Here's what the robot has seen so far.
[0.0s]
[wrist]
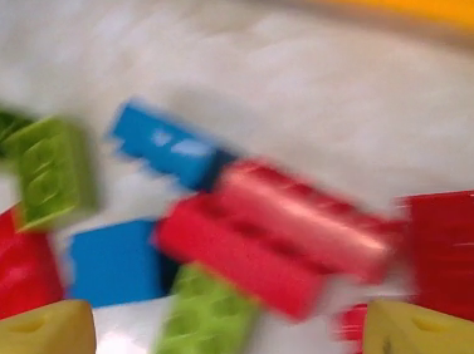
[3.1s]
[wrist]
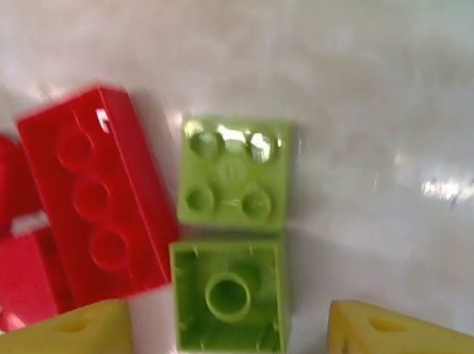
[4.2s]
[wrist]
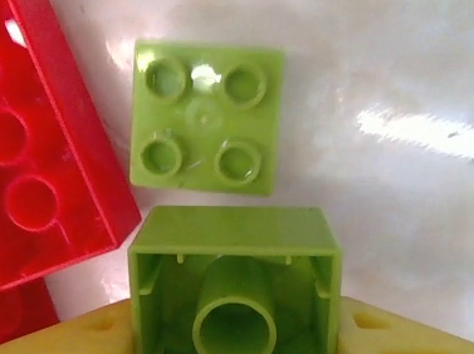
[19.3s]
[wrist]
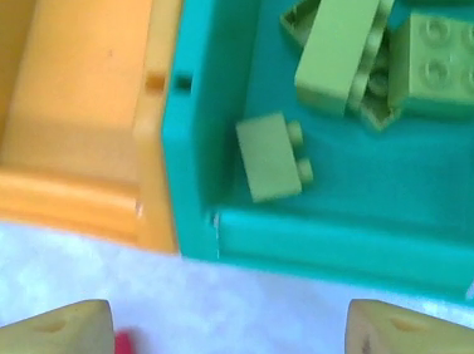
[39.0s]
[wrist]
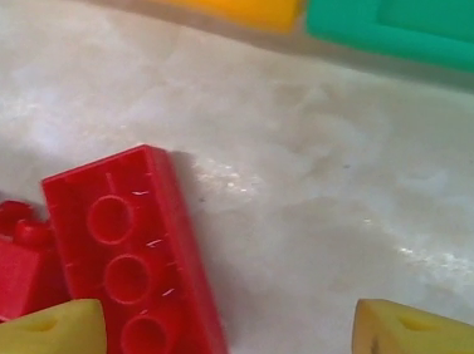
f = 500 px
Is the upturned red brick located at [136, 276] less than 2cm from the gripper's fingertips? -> no
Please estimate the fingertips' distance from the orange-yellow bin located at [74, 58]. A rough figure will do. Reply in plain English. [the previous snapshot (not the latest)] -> Roughly 19cm.
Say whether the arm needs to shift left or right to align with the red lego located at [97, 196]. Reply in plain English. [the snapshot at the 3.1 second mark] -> Easy: left.
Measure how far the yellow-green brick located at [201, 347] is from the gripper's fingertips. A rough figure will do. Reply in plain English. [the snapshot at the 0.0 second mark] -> 11cm from the fingertips.
